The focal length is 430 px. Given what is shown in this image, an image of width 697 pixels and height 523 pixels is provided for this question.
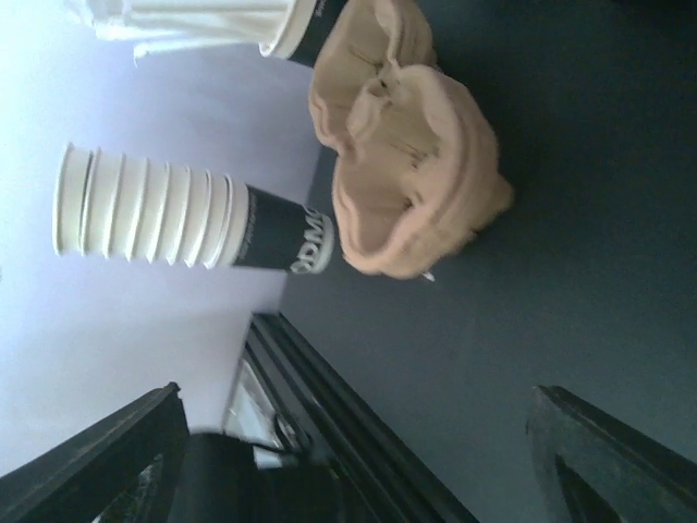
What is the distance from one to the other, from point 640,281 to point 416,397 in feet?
0.499

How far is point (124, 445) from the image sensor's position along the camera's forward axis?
0.237ft

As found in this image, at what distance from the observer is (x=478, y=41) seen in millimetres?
290

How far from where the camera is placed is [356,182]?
0.940ft

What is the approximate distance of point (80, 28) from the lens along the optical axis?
439 mm

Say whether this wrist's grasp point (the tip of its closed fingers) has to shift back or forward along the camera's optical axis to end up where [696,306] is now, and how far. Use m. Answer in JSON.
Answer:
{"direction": "forward", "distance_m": 0.062}

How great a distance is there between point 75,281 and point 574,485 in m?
0.549

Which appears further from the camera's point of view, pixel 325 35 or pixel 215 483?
pixel 325 35

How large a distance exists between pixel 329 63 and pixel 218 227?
6.30 inches

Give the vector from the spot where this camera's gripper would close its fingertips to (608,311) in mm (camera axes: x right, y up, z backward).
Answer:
(113, 12, -89)

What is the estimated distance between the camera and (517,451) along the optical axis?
0.209m

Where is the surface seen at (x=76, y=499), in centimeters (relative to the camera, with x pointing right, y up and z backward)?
(-3.9, -3.4, -6.1)

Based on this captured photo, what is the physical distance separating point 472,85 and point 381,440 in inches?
9.95

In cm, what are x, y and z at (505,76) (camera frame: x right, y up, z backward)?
(10.0, 11.5, -26.2)

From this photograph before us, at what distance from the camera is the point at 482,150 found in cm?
20.2

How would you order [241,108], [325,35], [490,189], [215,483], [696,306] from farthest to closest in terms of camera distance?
1. [241,108]
2. [325,35]
3. [215,483]
4. [490,189]
5. [696,306]

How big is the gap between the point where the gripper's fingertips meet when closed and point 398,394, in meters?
0.212

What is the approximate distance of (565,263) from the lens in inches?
8.12

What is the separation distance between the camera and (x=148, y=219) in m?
0.328

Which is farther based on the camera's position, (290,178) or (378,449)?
(290,178)

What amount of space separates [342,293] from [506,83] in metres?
0.215

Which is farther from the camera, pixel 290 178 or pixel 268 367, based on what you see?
pixel 290 178

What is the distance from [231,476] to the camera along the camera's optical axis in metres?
0.259

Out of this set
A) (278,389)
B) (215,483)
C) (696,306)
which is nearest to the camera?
(696,306)

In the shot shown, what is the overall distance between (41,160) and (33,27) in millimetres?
130

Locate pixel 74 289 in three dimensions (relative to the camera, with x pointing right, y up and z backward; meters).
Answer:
(-0.317, -0.031, -0.496)

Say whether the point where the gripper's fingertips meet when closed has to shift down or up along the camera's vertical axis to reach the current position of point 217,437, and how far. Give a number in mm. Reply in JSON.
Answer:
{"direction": "down", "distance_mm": 78}
